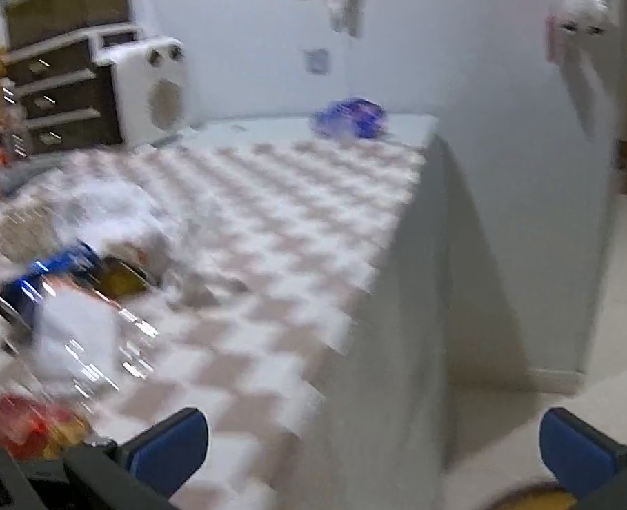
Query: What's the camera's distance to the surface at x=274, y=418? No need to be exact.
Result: Roughly 12 in from the viewpoint.
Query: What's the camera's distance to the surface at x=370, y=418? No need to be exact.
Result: Roughly 18 in from the viewpoint.
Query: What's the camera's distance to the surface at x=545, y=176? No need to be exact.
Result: Roughly 41 in from the viewpoint.
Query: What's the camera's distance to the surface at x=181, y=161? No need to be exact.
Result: Roughly 35 in from the viewpoint.
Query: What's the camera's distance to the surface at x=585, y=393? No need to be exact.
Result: Roughly 49 in from the viewpoint.
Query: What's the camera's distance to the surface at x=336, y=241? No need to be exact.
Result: Roughly 21 in from the viewpoint.
